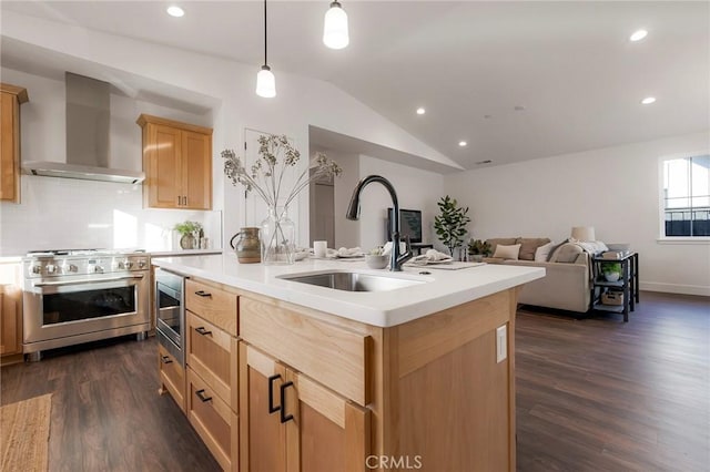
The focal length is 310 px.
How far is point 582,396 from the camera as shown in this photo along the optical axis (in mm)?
1977

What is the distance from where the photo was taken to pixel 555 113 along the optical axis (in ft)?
15.6

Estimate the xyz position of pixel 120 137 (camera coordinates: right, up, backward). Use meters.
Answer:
(-2.68, 1.12, -3.51)

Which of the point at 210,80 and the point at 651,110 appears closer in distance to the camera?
the point at 210,80

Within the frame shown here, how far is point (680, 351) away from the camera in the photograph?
8.66ft

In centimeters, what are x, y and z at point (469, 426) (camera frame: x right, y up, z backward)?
(34, -56, -91)

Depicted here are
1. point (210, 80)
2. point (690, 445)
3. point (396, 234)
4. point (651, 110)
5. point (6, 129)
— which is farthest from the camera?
point (651, 110)

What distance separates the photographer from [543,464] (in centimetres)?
141

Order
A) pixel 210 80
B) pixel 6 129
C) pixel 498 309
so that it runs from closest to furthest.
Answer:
pixel 498 309, pixel 6 129, pixel 210 80

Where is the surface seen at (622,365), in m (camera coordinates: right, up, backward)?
(2.10, -1.02, -2.42)

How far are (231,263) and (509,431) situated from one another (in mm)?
1482

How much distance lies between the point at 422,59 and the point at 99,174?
3874mm

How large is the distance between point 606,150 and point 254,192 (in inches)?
250

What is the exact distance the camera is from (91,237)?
333 cm

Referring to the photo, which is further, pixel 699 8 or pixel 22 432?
pixel 699 8

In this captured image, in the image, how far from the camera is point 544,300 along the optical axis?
3.96 m

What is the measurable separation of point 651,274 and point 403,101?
5213mm

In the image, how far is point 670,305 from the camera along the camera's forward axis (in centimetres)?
431

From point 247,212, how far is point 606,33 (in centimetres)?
436

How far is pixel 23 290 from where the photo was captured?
258 centimetres

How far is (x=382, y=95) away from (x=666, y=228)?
5.37 m

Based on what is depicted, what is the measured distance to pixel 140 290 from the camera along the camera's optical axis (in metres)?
3.12

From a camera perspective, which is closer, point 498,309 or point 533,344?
point 498,309
